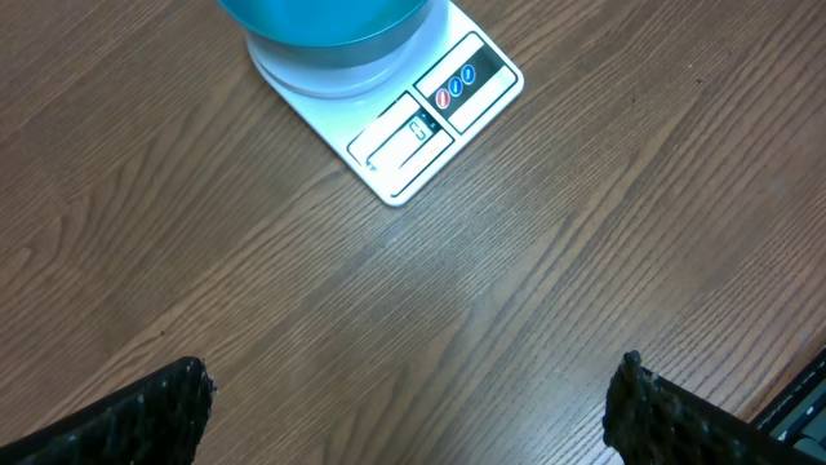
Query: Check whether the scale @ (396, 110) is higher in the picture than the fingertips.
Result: yes
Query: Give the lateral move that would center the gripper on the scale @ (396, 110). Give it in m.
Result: left by 0.014 m
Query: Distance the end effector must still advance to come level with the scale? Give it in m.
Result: 0.268 m
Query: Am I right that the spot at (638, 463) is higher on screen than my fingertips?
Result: no
